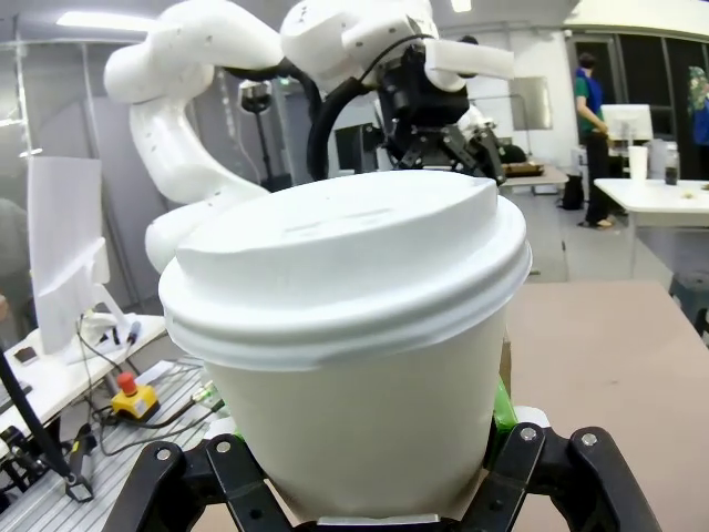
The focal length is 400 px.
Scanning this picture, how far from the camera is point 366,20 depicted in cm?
32.0

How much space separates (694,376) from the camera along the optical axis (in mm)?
368

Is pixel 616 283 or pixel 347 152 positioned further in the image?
pixel 347 152

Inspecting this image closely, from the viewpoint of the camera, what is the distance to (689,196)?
1.14m

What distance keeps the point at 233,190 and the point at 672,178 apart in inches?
69.86

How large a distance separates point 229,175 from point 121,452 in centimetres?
57.3

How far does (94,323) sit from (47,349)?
393 millimetres

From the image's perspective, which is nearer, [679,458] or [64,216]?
[679,458]

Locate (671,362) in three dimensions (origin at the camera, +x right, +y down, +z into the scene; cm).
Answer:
(42.0, 11.6, 40.8)

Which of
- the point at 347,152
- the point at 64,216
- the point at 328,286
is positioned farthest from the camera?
the point at 347,152

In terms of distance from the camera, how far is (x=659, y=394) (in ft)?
1.20

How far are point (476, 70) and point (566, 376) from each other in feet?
1.23

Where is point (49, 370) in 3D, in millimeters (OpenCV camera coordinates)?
(-751, 235, 774)

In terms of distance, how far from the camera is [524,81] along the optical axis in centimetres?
511.7

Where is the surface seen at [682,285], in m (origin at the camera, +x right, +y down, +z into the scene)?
(1.590, 0.050, 1.494)

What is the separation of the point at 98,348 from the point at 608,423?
1009 millimetres

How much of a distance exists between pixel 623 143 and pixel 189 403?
5.06 metres

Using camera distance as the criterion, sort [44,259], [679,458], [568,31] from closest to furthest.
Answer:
[679,458] < [44,259] < [568,31]

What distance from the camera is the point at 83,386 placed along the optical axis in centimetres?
70.8

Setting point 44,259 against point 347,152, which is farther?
point 347,152

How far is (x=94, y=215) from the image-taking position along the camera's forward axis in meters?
0.99

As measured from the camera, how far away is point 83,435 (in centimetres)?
66.4

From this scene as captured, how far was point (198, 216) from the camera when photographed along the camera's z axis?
0.59 metres
